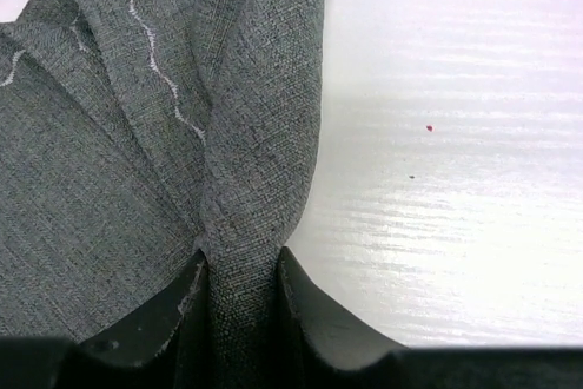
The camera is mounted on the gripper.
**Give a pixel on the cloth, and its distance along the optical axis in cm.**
column 74, row 176, 18.7 centimeters

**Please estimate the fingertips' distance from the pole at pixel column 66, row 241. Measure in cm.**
not in this picture

